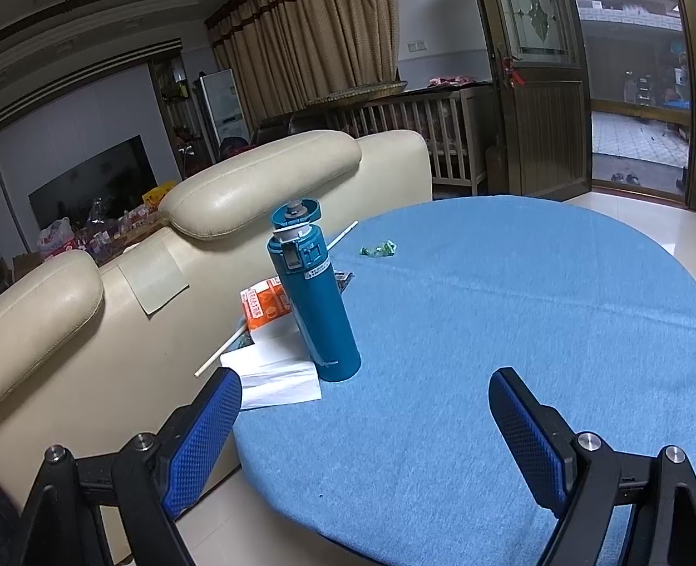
Tell me how far it is between the green crumpled wrapper at (378, 250) and the cream sofa at (196, 230). Use centimetres. Roughly is fine. ~38 cm
Give the depth of the green crumpled wrapper at (378, 250) relative to the camera. Use centimetres. Roughly is fine. ~73 cm
How much is the distance from the blue cloth at (502, 341) to the teal flask at (315, 297) (centimetres)? Roughly is fine. ~26 cm
what is distance of the cream sofa at (196, 230) to the camera
Use centimetres. Roughly is fine. ~63 cm
How far from the camera would you say the blue cloth at (502, 341) is (centimetres)? Roughly is fine. ~44 cm
How far is the thin white straw at (343, 234) from me, looking through this camera (centimetres)? Roughly is fine. ~85 cm
how far away is the orange carton at (263, 307) from the camera in this shot
Use centimetres. Roughly is fine. ~51 cm
